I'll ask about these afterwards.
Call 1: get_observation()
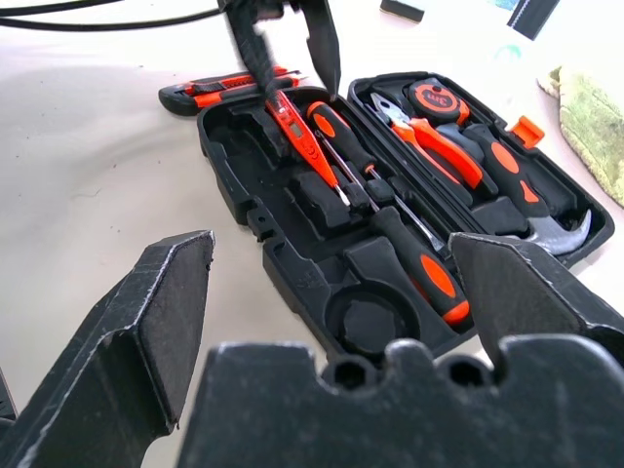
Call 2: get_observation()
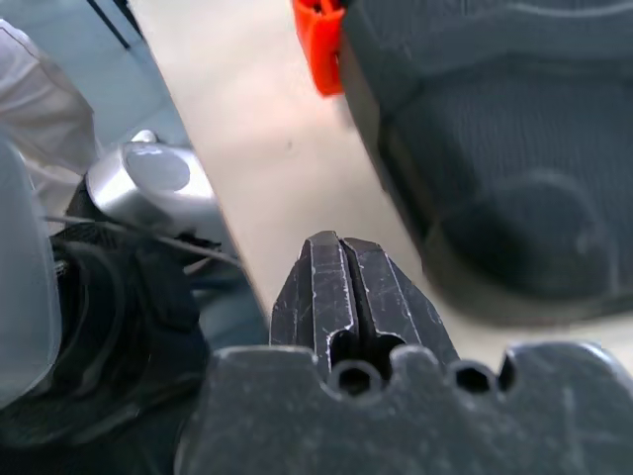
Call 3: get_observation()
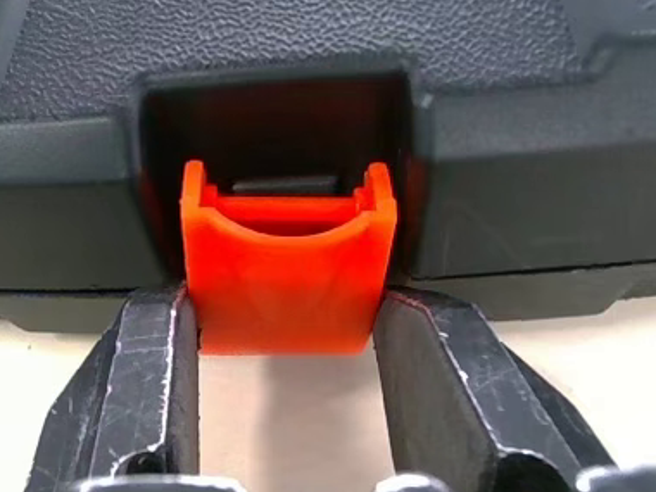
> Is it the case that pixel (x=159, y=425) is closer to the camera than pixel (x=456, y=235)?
yep
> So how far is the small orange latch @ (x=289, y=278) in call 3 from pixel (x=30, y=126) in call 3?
42 millimeters
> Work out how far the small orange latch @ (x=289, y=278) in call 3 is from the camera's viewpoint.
98 millimeters
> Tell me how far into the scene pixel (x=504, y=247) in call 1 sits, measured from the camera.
77 millimeters
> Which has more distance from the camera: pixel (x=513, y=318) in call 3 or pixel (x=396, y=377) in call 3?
pixel (x=513, y=318) in call 3
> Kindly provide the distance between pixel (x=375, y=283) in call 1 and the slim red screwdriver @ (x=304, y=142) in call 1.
125 millimeters
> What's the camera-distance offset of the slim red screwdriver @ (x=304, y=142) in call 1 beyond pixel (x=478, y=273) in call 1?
209 millimeters
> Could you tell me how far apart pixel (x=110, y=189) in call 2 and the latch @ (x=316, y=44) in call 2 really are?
288 millimeters
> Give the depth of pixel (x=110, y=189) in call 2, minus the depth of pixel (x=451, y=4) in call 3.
266 millimeters
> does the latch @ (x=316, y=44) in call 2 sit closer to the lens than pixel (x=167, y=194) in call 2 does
yep
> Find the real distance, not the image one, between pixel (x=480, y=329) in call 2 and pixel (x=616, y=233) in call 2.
51 millimeters
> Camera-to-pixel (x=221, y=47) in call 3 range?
93 millimeters
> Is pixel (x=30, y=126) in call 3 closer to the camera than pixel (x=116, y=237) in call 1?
yep
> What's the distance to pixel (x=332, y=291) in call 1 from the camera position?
231 millimeters
